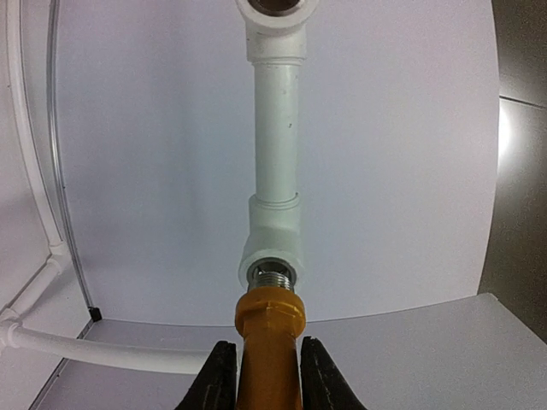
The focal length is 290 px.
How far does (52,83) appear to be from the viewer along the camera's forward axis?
0.427m

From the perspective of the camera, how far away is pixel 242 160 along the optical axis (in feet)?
1.633

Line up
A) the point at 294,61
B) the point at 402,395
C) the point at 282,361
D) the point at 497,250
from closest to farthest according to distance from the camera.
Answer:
1. the point at 282,361
2. the point at 294,61
3. the point at 402,395
4. the point at 497,250

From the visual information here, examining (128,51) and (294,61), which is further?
(128,51)

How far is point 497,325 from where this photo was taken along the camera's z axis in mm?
479

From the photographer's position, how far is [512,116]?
496mm

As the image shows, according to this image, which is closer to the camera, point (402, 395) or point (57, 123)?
point (402, 395)

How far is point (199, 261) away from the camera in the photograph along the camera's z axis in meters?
0.547

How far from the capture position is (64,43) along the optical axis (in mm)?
418

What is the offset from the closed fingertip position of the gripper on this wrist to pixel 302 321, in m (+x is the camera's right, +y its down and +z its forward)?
(0.010, -0.009, 0.008)

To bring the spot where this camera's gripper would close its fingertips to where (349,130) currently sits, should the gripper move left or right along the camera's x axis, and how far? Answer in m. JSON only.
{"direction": "right", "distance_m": 0.142}

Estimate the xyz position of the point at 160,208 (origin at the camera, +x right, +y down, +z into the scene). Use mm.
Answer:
(-196, 6, 516)

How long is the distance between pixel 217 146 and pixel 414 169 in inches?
14.44

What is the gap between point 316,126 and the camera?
487 millimetres

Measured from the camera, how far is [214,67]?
453 mm

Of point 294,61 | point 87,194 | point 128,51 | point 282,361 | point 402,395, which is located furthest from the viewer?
point 87,194

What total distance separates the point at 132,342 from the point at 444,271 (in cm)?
69.5

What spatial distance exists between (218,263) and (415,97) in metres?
0.489

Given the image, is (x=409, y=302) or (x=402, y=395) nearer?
(x=402, y=395)

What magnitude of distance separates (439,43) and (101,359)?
28.63 inches

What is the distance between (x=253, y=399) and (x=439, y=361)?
0.538m

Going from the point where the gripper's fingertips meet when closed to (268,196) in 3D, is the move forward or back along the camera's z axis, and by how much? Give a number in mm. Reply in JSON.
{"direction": "forward", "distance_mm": 60}

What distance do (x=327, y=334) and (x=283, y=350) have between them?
52.8cm

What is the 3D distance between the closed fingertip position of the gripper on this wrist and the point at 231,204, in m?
0.433

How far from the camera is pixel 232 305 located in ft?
1.890

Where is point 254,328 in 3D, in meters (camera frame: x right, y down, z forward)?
(-0.004, 0.041, 0.093)

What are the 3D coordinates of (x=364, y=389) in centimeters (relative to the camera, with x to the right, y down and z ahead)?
(16.0, 30.5, 40.3)
